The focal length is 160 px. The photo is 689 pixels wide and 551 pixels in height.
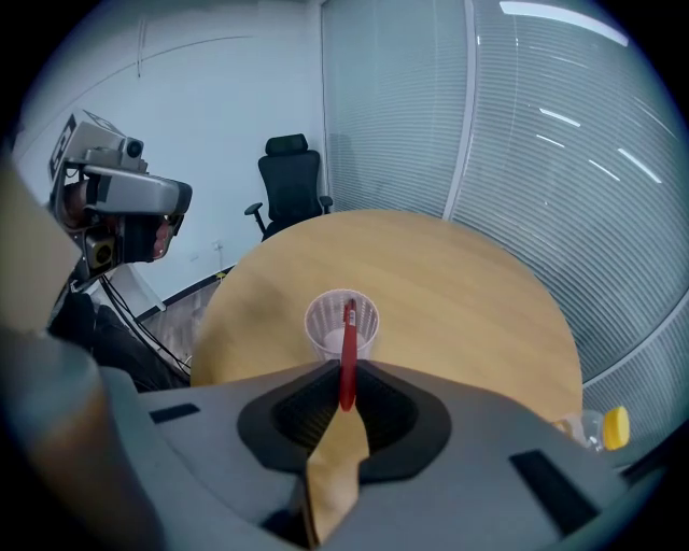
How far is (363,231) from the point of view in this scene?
0.541 m

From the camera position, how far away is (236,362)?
0.219m

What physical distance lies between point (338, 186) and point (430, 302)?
1.270 m

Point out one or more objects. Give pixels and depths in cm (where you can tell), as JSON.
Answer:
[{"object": "white mesh cup", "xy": [325, 324]}, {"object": "yellow cap", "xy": [608, 427]}, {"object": "red pen", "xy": [347, 350], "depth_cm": 12.2}]

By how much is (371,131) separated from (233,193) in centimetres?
118.7

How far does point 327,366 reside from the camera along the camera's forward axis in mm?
97

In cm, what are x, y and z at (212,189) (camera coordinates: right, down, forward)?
(-110.2, -73.4, 101.7)

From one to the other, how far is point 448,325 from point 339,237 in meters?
0.391

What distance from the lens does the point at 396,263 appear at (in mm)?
411

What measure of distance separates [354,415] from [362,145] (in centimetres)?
124.9

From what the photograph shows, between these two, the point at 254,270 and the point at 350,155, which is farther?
the point at 350,155

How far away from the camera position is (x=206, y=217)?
1103mm

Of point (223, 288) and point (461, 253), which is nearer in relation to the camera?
point (223, 288)

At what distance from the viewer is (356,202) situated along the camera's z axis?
1.171 m

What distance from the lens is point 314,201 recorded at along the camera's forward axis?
1352 millimetres

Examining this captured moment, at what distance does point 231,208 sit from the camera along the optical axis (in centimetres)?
119.8

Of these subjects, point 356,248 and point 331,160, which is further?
point 331,160

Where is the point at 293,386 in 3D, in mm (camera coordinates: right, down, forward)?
(-25, 50, 66)
